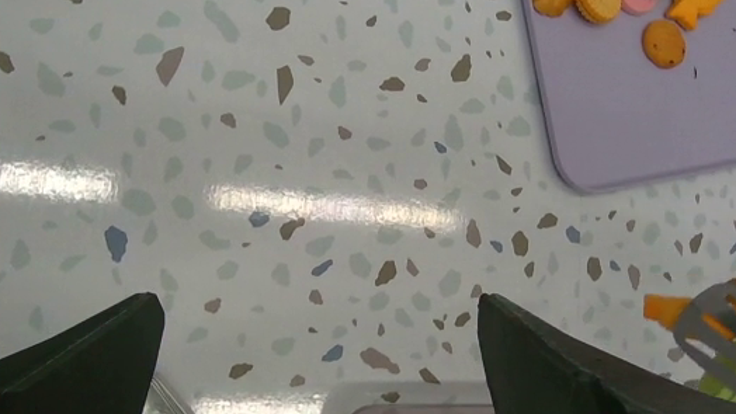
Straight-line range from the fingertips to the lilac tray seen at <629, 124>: 40.1cm.
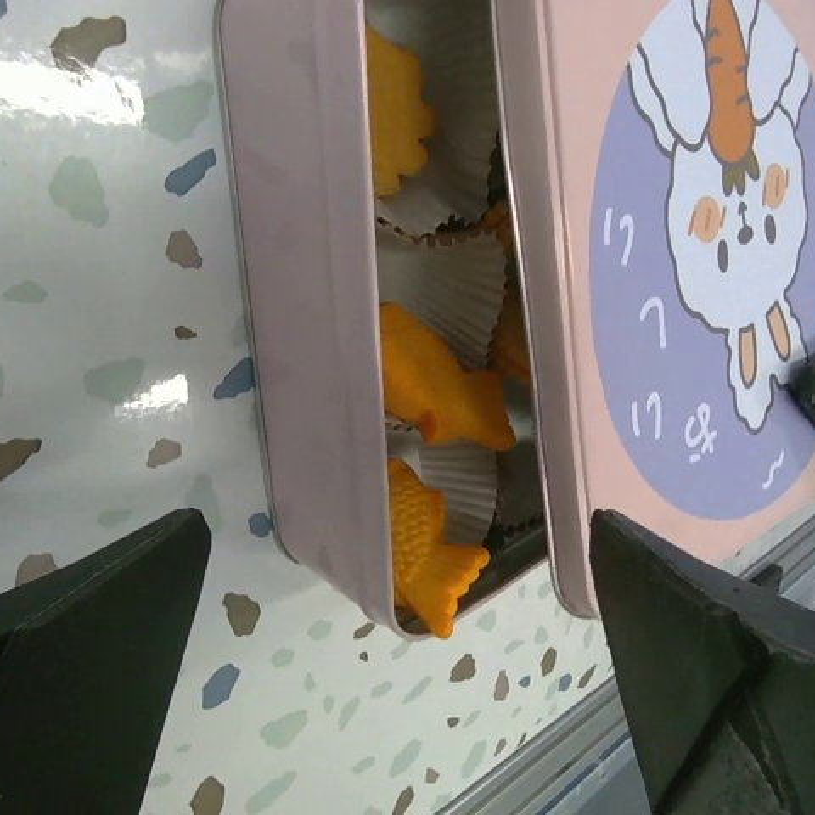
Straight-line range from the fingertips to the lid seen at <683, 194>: 11.8cm.
